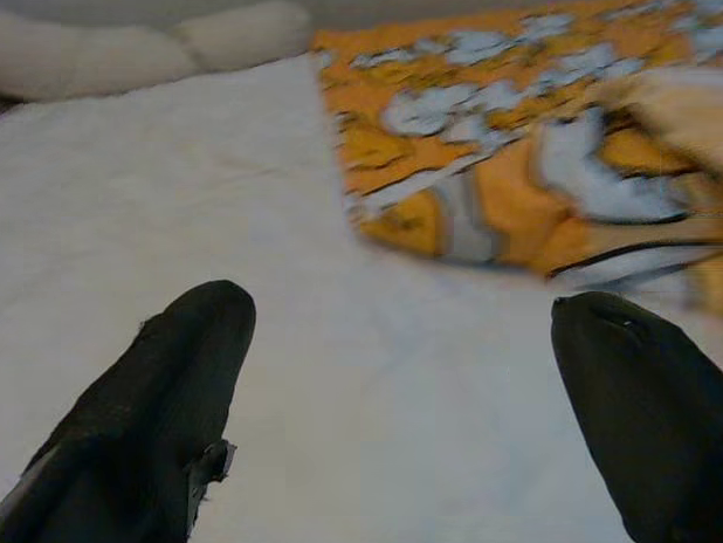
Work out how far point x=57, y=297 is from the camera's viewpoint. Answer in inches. Around 18.1 in.
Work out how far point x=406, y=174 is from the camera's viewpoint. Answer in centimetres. 52.8 cm or so.
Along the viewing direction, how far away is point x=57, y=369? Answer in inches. Roughly 15.2 in from the viewpoint.
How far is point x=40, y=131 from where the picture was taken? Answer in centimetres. Approximately 86.3 cm.
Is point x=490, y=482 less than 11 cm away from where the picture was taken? no
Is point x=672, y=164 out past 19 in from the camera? no
